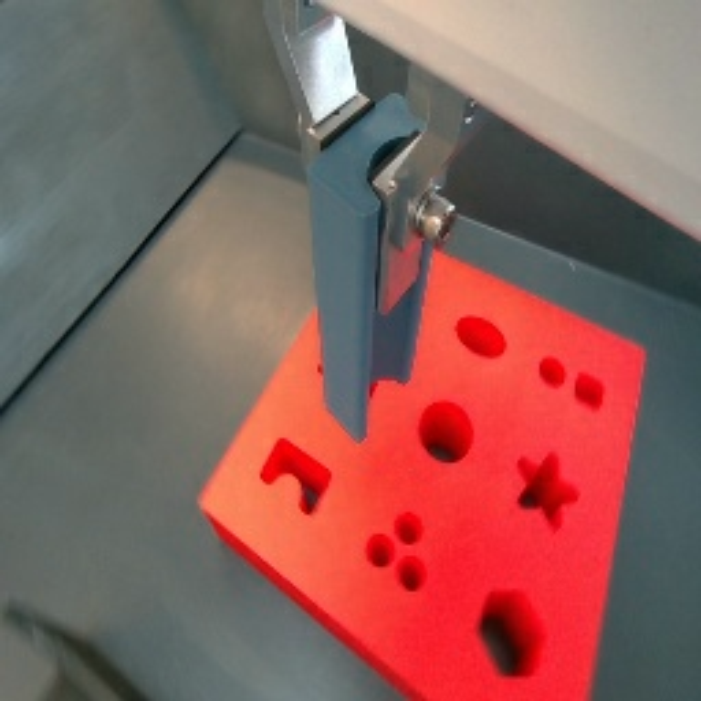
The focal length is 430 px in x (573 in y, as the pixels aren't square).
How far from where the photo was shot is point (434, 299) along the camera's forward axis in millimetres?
337

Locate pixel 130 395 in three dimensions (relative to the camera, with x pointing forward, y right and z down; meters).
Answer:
(0.368, -0.184, 0.030)

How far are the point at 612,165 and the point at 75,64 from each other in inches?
20.47

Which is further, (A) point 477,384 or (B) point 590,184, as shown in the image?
(B) point 590,184

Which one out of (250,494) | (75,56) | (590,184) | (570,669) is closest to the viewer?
(570,669)

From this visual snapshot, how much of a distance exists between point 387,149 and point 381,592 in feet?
0.616

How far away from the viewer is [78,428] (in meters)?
0.355

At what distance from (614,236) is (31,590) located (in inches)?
20.42

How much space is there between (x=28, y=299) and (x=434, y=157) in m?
0.412

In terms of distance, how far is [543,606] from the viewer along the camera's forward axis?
234mm

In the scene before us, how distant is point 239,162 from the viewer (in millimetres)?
511

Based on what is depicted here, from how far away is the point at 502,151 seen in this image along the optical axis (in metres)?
0.401

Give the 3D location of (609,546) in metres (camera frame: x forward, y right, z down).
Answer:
(0.247, 0.155, 0.086)

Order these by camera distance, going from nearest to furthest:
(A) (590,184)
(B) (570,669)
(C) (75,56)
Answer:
(B) (570,669) → (A) (590,184) → (C) (75,56)

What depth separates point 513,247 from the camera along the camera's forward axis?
0.427m

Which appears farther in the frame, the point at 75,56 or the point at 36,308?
the point at 75,56

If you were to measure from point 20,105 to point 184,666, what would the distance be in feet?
1.320

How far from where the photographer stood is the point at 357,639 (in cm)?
23.3

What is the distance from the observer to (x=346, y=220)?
119 millimetres

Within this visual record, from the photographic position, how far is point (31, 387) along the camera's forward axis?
0.377 meters

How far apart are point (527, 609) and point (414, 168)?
0.697ft

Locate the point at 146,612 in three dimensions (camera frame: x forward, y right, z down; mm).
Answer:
(289, -134, 134)

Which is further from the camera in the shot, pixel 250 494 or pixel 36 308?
pixel 36 308
